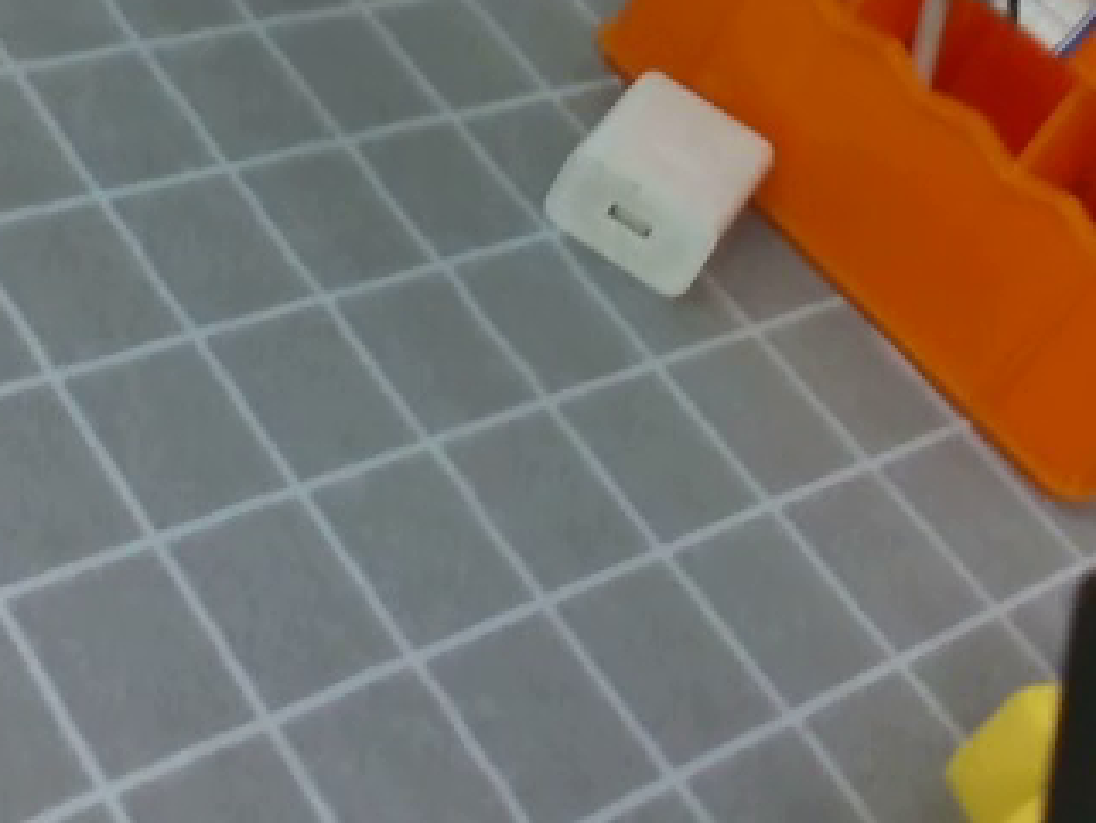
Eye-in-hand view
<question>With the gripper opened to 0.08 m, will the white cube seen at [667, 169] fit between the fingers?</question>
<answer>yes</answer>
